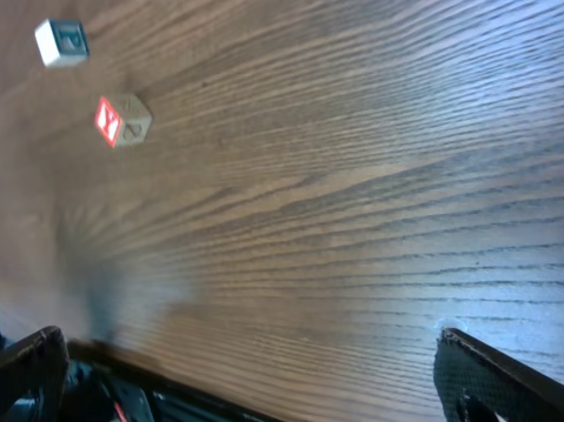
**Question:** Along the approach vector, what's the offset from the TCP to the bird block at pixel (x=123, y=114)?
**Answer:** 23.1 centimeters in the pointing direction.

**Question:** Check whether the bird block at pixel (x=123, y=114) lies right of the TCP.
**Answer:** no

